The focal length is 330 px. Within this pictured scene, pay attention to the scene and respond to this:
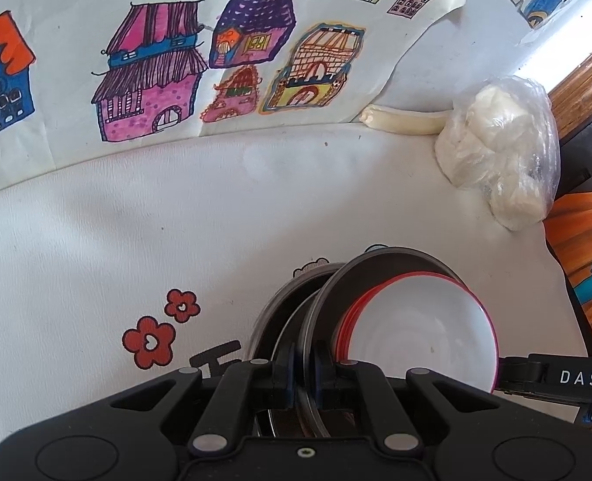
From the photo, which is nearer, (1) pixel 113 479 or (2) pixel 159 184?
(1) pixel 113 479

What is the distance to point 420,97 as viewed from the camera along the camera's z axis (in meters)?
0.380

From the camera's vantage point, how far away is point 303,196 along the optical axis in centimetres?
27.0

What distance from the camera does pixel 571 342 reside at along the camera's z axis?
1.250 feet

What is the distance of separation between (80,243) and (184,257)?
7.2cm

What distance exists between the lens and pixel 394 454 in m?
0.051

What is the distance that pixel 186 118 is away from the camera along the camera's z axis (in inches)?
9.25

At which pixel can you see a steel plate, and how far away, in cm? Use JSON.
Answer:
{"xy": [346, 284], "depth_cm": 15.2}

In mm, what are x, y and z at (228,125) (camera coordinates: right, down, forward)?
(-59, -101, 269)

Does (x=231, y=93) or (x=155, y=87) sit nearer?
(x=155, y=87)

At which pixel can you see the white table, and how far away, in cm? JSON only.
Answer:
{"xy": [84, 253], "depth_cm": 17.5}

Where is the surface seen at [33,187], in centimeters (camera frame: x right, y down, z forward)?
(-18.3, -4.2, 17.1)

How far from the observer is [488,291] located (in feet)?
1.071

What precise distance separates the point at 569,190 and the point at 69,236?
3.053 feet

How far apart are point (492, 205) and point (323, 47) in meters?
0.325

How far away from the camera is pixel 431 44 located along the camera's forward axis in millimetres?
287

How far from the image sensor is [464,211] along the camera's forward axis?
14.82 inches

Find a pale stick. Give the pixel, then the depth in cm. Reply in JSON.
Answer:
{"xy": [403, 120], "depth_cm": 37.0}

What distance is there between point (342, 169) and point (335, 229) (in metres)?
0.070

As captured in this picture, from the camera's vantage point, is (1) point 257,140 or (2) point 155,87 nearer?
(2) point 155,87
